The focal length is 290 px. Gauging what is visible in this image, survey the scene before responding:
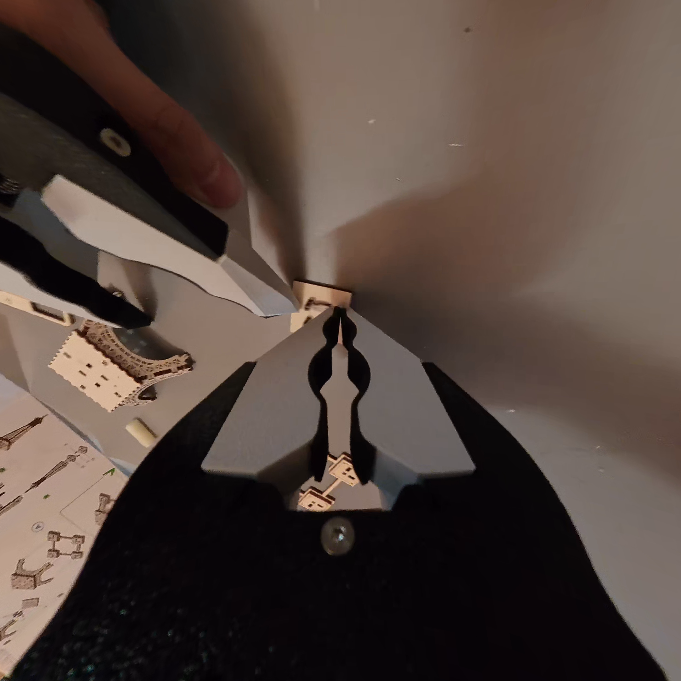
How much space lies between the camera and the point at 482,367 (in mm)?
158

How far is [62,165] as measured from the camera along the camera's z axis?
6.2cm

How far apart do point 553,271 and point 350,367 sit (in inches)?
4.01

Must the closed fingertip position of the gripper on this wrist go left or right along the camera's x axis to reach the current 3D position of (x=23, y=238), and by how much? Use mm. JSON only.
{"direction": "left", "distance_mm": 118}

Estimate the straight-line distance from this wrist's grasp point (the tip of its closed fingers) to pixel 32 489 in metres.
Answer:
0.326

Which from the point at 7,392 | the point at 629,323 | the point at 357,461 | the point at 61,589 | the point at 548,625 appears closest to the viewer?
the point at 548,625

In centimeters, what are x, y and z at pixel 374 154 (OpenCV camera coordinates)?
(1.4, -7.7, 11.9)

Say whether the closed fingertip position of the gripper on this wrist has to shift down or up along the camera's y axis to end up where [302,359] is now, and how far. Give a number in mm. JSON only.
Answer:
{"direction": "down", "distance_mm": 21}

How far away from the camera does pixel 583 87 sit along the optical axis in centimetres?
9.7

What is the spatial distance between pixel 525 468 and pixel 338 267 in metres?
0.113

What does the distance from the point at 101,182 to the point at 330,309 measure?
0.086 meters

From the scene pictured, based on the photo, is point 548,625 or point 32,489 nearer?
point 548,625

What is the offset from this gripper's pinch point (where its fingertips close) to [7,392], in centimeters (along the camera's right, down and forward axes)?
(-28.0, 5.8, 8.8)

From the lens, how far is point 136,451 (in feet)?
0.897

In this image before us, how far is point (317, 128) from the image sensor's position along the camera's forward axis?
0.118 m

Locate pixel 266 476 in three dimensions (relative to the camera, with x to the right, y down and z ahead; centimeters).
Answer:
(-1.7, 3.1, 6.4)

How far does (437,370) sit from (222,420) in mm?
67

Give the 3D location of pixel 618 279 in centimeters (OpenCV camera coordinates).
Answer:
(12.0, -2.6, 12.4)

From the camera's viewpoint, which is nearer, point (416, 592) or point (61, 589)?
point (416, 592)

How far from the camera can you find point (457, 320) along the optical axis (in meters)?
0.147

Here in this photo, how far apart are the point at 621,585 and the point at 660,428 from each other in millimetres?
177

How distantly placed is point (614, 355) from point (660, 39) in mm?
119

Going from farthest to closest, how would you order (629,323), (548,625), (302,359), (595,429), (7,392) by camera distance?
(7,392)
(595,429)
(629,323)
(302,359)
(548,625)

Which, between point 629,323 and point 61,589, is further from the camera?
point 61,589

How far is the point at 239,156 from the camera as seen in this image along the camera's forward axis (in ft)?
0.423

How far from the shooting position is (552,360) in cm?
14.8

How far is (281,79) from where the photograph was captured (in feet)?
0.369
